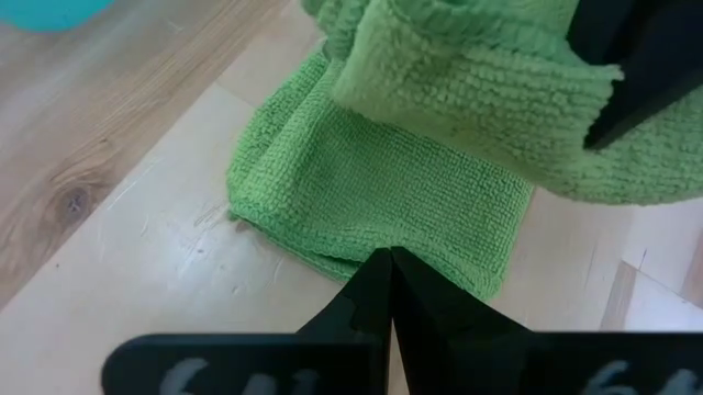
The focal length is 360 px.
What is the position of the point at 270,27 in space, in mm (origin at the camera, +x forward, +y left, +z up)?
(149, 35, 73)

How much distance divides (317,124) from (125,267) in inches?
3.04

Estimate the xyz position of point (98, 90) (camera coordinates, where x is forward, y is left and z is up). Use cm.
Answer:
(12.8, 9.4, 4.1)

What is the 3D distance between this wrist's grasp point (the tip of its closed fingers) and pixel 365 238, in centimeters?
1.3

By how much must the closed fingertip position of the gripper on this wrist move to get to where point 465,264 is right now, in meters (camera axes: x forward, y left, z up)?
(0.011, -0.027, -0.002)

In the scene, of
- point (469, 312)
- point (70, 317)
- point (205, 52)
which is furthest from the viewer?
point (205, 52)

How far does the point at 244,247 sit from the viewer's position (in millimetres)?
121

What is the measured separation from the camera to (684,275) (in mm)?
148

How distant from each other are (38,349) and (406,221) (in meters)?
0.12

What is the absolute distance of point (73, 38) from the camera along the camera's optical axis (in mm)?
133

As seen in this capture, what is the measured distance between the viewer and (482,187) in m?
0.13

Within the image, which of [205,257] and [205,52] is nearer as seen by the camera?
[205,257]

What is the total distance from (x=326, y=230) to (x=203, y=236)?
0.04 m

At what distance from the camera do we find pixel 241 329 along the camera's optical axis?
0.11 meters

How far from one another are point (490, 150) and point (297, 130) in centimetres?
6.6

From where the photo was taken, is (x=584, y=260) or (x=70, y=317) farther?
(x=584, y=260)

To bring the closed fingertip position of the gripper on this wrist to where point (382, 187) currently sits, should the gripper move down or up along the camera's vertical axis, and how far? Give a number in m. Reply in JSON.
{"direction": "up", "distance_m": 0.024}

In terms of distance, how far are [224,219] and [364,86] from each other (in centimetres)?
7.5

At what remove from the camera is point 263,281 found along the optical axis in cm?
11.9

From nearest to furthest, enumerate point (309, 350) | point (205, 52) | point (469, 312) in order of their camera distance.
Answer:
point (309, 350)
point (469, 312)
point (205, 52)

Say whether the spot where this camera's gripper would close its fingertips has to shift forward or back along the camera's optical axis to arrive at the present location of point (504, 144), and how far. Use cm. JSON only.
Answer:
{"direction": "back", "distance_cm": 3.7}

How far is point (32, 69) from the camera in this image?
12.6 cm

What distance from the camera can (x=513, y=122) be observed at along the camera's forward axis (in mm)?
68

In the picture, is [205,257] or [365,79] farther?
[205,257]

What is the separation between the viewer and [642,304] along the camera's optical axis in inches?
5.54

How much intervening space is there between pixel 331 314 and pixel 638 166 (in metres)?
0.07

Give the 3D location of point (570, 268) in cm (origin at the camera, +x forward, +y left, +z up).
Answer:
(14.0, -8.6, -2.6)
